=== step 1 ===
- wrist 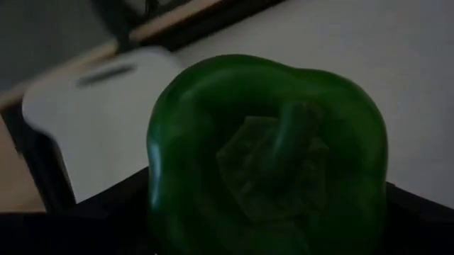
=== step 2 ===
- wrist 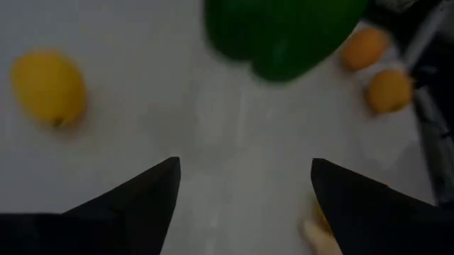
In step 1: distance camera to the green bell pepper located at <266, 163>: 0.06 metres
